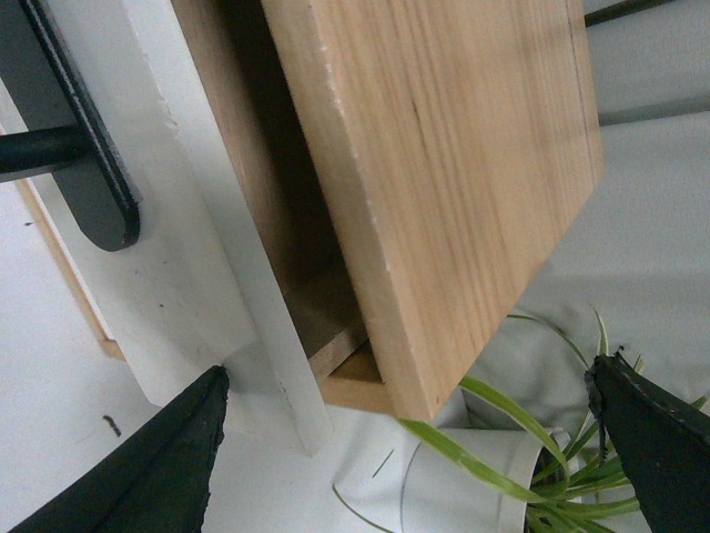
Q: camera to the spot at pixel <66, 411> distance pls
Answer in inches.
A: Roughly 8.9in from the viewpoint.
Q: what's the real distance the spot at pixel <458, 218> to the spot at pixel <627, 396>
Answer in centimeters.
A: Around 5.8cm.
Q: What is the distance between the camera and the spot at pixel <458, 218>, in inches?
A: I'd say 4.7in.
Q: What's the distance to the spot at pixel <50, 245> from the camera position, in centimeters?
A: Approximately 22.4cm.
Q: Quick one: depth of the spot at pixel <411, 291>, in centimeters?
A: 10.0cm, roughly.
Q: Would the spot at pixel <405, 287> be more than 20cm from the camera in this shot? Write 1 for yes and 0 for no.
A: 0
